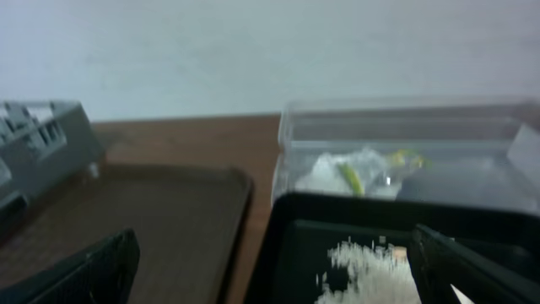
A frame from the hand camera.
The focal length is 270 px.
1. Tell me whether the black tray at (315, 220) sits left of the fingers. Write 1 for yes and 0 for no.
0
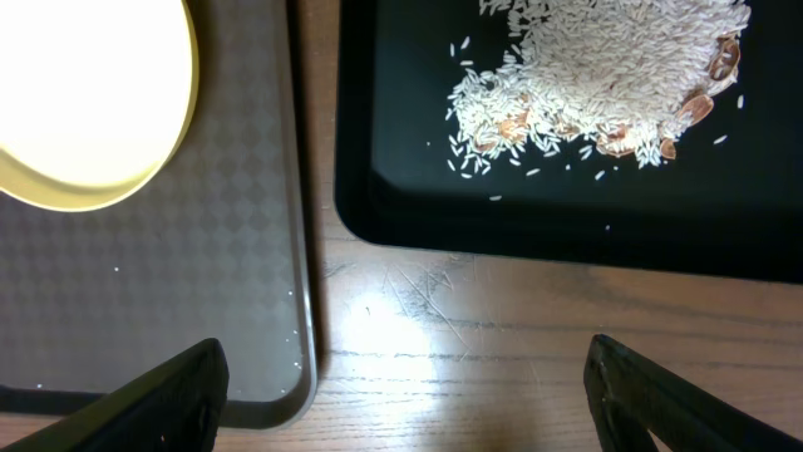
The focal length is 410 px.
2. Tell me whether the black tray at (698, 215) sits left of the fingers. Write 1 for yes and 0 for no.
0
